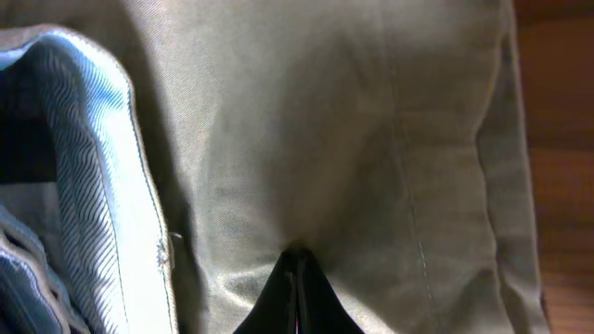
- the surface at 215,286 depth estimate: 10.4 centimetres
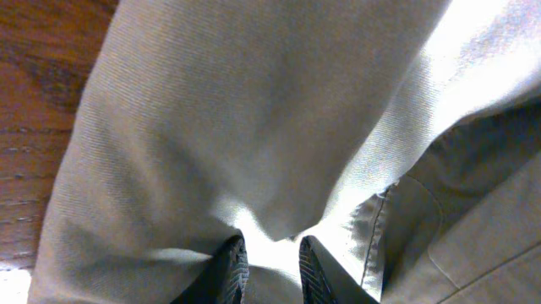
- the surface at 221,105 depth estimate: 7.6 centimetres
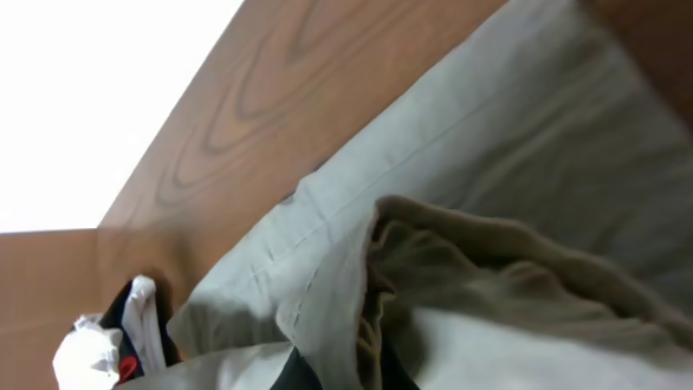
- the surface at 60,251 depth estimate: 91.2 centimetres
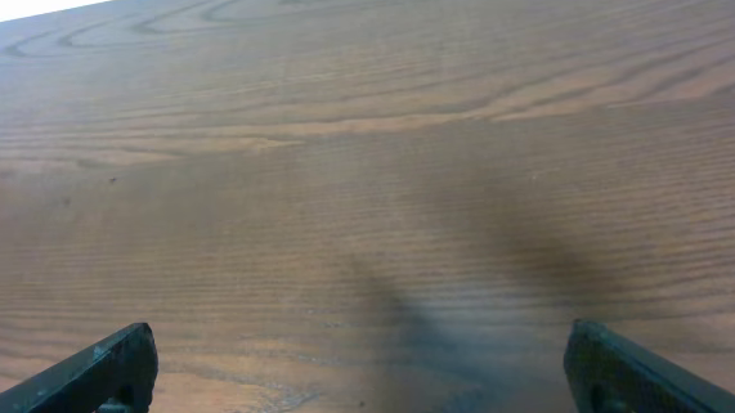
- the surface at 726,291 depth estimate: 20.0 centimetres
